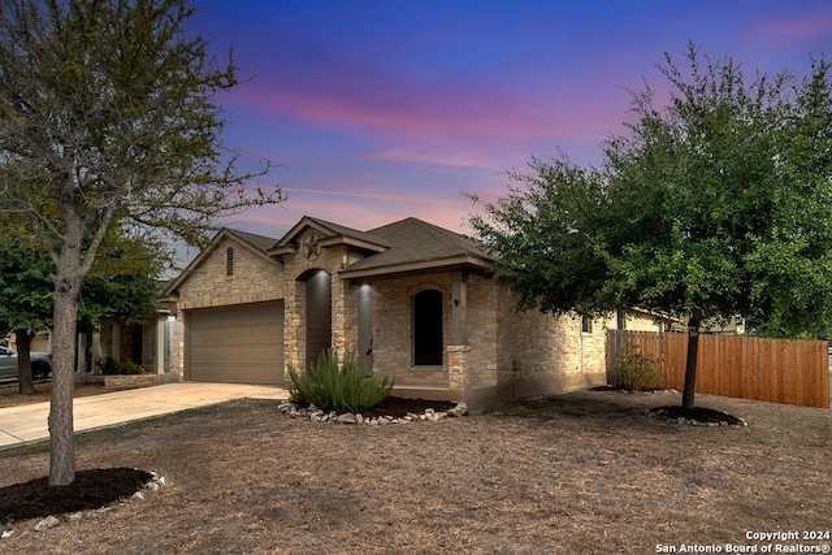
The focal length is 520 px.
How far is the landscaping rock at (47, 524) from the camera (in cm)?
485.5
